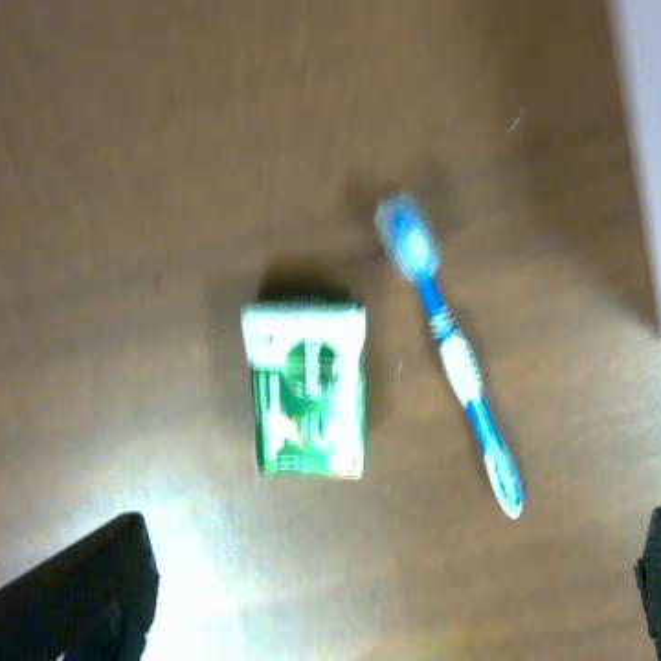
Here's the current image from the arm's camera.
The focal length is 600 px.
object width the green-and-white soap pack near (302, 336): 5 centimeters
